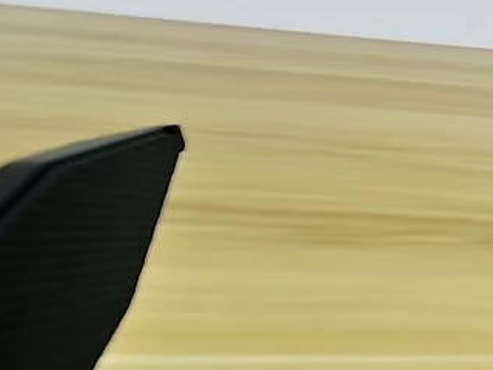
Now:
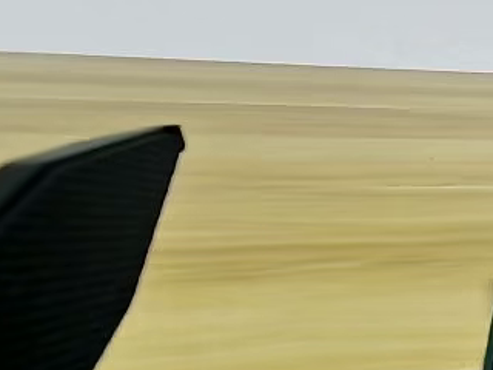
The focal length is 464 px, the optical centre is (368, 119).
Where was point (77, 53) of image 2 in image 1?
[154, 15]
